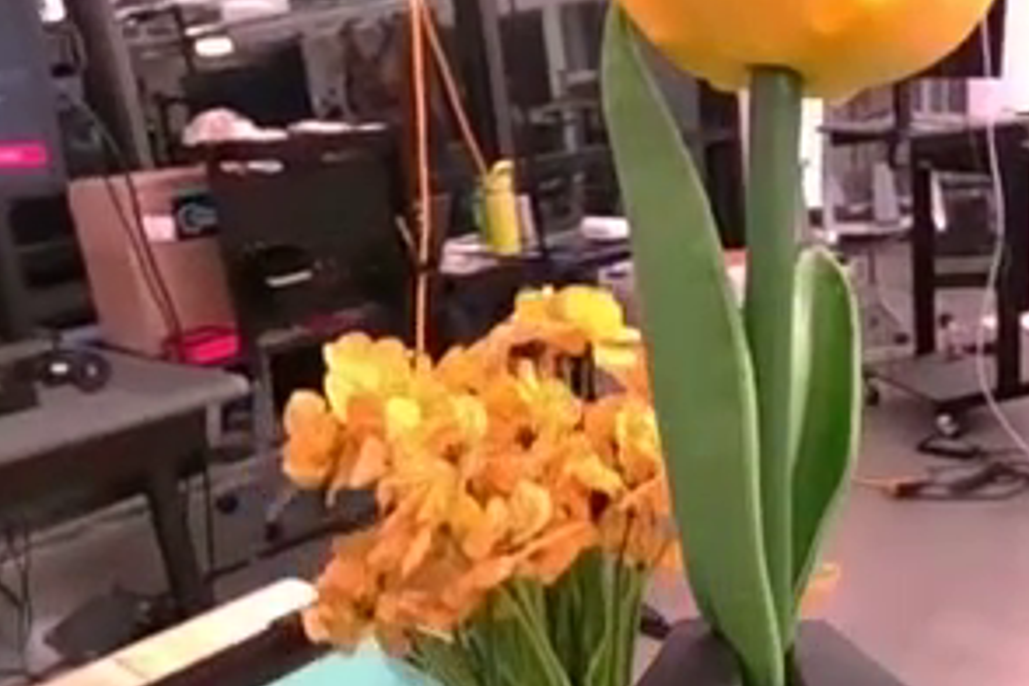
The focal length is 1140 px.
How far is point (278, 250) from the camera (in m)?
2.44
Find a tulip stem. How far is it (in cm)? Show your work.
Location: (775, 85)
Endpoints: (775, 71), (775, 600)
Apparent size = 600 − 71 = 529 px
Physical size ≈ 4.5 cm
Depth = focal length × physical size ÷ apparent size = 1140 × 4.5 ÷ 529 = 9.7 cm
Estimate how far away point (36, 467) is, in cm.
102.9
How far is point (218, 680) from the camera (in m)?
0.83
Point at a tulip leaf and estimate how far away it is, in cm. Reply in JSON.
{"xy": [691, 316], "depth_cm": 9.5}
